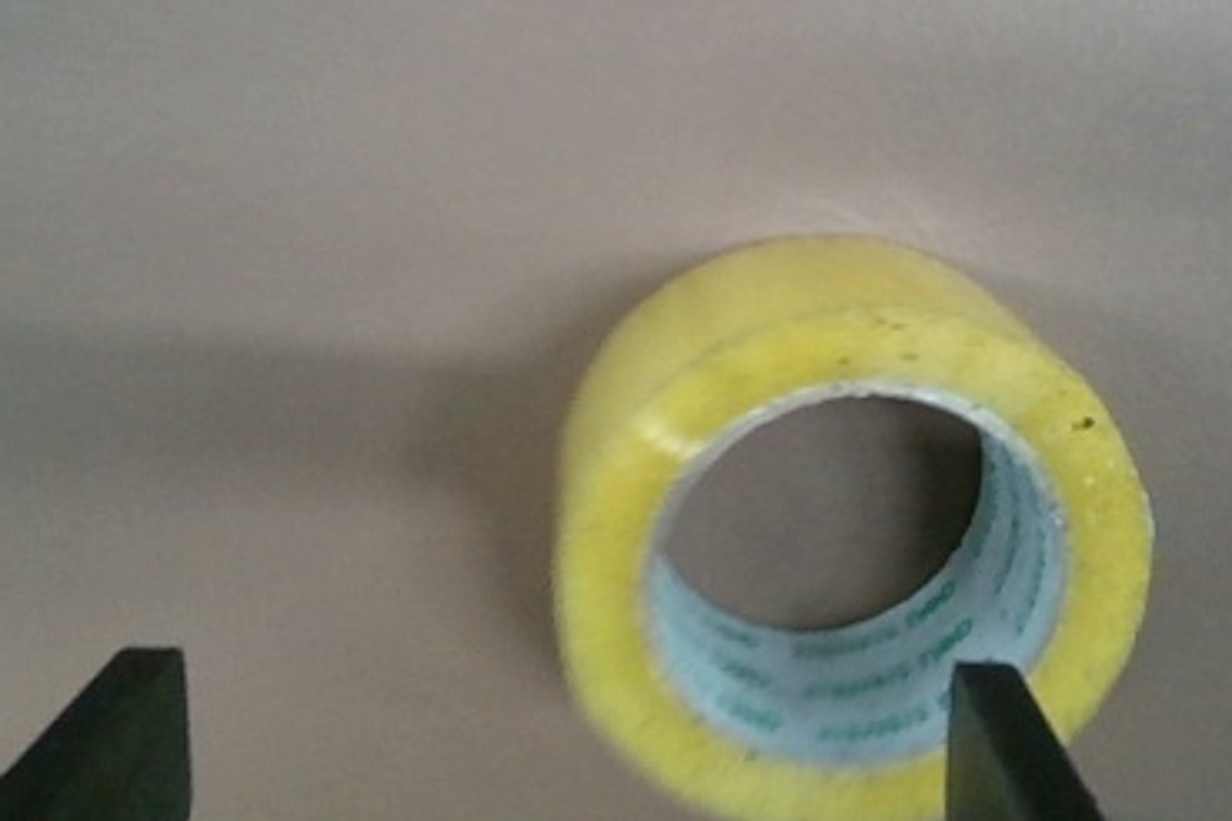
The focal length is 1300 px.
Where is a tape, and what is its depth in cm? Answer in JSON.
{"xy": [799, 735], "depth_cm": 25.6}
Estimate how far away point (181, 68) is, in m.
0.253
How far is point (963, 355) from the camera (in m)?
0.226
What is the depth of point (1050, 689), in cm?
24.9
